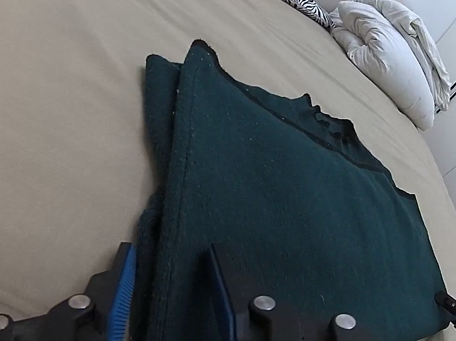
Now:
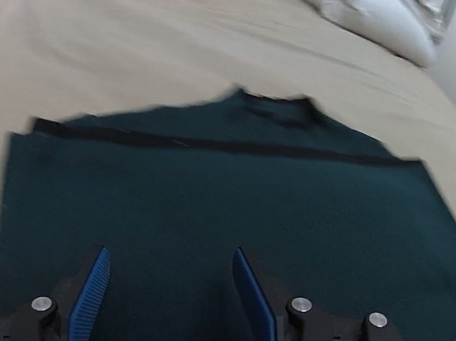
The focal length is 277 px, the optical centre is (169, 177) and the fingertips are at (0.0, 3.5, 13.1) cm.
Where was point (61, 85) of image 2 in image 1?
[174, 38]
